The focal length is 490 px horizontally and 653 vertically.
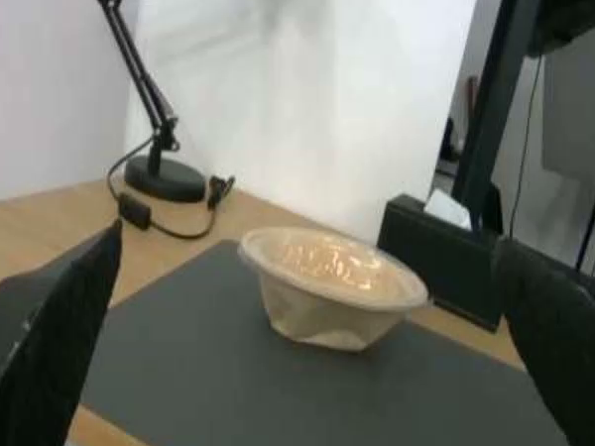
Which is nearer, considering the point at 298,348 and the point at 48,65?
the point at 298,348

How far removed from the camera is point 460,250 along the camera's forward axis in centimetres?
73.1

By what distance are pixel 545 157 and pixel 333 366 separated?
75.01 inches

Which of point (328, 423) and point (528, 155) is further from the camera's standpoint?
point (528, 155)

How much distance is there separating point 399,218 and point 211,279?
31.3 centimetres

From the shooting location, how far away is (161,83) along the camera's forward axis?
106.0 cm

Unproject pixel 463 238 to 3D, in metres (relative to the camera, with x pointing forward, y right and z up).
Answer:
(0.733, 0.244, -0.017)

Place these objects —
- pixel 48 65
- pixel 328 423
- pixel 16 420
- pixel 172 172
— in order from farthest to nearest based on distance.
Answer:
pixel 48 65
pixel 172 172
pixel 328 423
pixel 16 420

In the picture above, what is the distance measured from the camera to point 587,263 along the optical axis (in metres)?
2.711

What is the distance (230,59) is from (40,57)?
0.392m

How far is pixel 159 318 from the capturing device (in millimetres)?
496

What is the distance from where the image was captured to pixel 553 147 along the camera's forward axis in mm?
2053

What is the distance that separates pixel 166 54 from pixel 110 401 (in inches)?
30.92

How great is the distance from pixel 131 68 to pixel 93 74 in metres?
0.290

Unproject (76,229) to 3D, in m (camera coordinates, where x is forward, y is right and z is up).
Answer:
(0.623, -0.292, -0.006)

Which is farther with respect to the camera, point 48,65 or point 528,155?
point 528,155

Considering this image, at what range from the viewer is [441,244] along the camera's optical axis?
2.430ft

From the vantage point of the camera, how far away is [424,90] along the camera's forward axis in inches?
35.50

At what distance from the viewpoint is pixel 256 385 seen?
44.9cm

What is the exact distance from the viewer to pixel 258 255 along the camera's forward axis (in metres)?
0.511

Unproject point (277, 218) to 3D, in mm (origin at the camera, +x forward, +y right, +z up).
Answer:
(916, -40, 7)

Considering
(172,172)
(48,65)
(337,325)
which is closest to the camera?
(337,325)

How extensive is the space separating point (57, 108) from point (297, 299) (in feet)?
2.600
